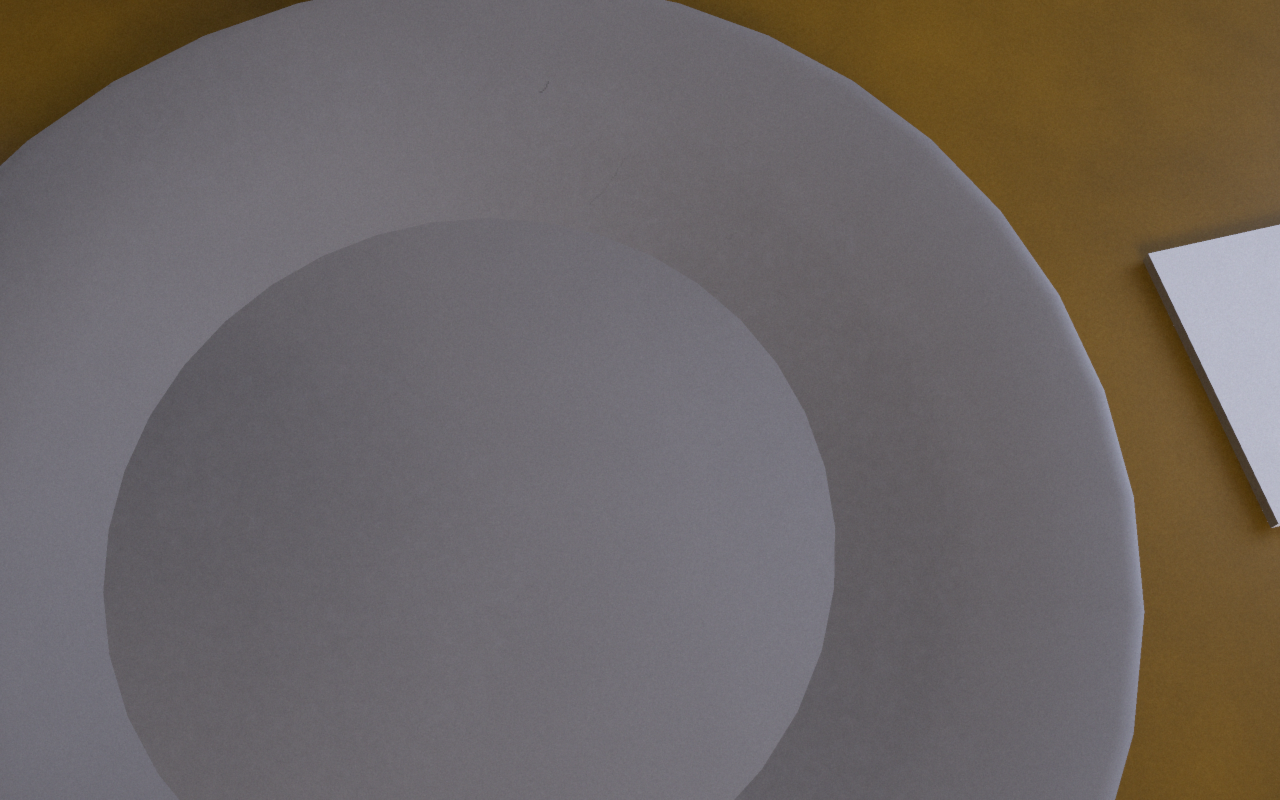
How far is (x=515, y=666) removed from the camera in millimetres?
226

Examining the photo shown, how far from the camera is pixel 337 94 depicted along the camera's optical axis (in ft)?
0.874

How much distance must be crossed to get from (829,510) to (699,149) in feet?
0.283

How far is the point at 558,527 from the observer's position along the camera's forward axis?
0.779 feet

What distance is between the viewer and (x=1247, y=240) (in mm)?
267

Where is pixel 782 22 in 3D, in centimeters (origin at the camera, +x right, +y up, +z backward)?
(3.6, 9.4, -29.5)

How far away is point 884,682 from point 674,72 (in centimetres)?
14.0

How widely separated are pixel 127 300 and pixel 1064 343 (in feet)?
0.639

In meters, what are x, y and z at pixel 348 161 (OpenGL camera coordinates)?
(-0.066, 0.054, -0.266)

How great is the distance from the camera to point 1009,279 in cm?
24.3

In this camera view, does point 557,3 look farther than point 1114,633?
Yes

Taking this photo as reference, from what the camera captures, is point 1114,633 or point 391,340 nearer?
point 1114,633

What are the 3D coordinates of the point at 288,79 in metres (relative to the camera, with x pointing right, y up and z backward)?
(-0.079, 0.072, -0.265)

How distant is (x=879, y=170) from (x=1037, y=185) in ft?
0.151

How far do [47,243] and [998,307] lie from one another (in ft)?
0.653

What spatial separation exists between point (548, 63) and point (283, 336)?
8.6cm

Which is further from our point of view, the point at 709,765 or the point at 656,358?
the point at 656,358

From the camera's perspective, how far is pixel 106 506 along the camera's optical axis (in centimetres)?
23.8

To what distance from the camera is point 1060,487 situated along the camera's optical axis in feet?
0.744

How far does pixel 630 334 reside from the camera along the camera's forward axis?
0.255m

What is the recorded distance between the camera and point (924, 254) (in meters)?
0.249
